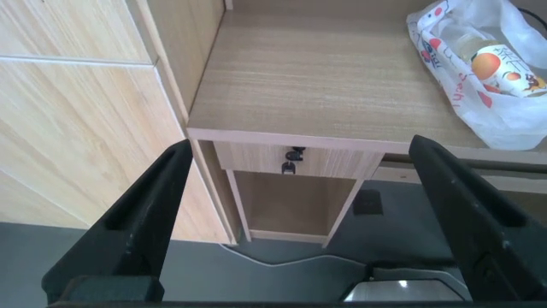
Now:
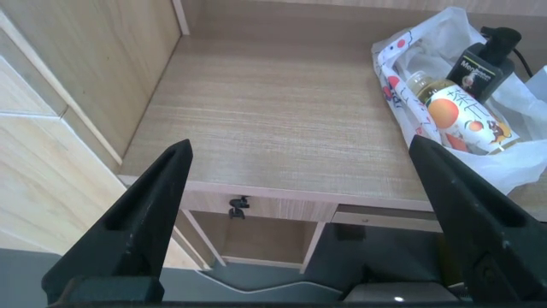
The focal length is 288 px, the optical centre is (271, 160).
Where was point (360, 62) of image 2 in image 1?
[395, 33]
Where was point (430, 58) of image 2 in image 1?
[461, 28]
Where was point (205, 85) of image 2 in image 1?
[254, 52]
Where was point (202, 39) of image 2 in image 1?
[245, 13]
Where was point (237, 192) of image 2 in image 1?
[293, 144]
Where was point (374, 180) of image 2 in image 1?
[420, 130]
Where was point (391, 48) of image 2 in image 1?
[429, 16]
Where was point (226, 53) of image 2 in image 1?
[269, 25]
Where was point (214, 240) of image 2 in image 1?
[246, 212]
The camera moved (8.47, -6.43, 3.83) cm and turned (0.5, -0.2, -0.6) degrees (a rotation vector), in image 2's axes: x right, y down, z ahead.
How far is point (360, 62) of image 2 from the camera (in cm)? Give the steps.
In image 1: (395, 33)
Lens distortion: small
Corrected for the turn = (395, 33) rotated by (-0.5, 0.2, 0.6) degrees = (397, 37)
Parallax in x = 397 - 360 = 37 px
Pixels from centre = 397 - 271 = 126 px
Depth = (focal length · move right - pixels from centre · move ahead) / parallax = (288 · 8.47 - 126 · 3.83) / 37 = (2439.36 - 482.58) / 37 = 1956.78 / 37 = 52.9 cm
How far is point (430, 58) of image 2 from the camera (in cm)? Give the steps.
In image 1: (461, 28)
Lens distortion: small
Corrected for the turn = (461, 28) rotated by (-0.5, 0.2, 0.6) degrees = (463, 33)
Parallax in x = 463 - 430 = 33 px
Pixels from centre = 463 - 271 = 192 px
Depth = (focal length · move right - pixels from centre · move ahead) / parallax = (288 · 8.47 - 192 · 3.83) / 33 = (2439.36 - 735.36) / 33 = 1704 / 33 = 51.6 cm
